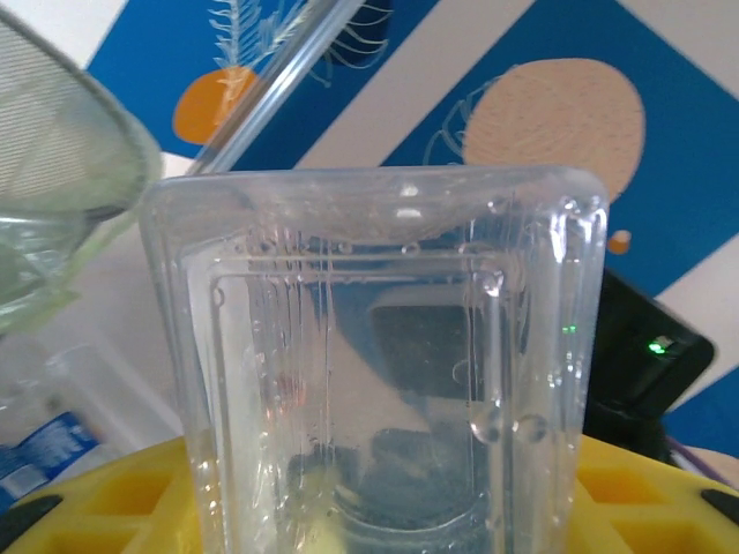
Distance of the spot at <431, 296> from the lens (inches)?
2.6 in.
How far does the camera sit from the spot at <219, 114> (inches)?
30.2 in.
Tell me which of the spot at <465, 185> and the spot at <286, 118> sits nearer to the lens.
The spot at <465, 185>.
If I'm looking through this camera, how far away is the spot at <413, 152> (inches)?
28.1 in.
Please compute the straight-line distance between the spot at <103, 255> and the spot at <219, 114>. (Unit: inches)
11.8 in.
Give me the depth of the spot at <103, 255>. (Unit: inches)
26.1 in.
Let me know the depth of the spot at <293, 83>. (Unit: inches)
30.4 in.
